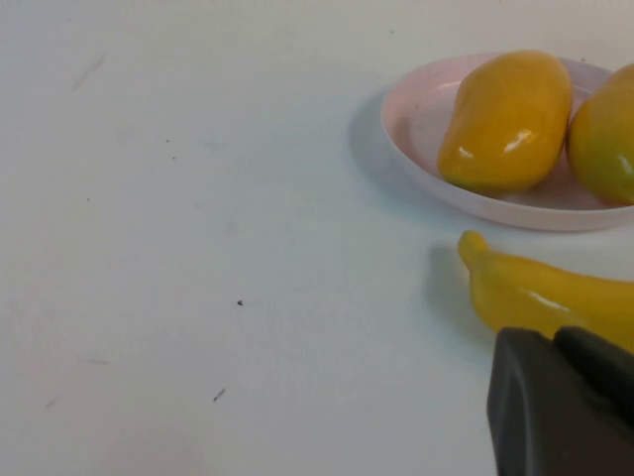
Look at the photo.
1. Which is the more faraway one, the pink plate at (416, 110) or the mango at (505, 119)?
pink plate
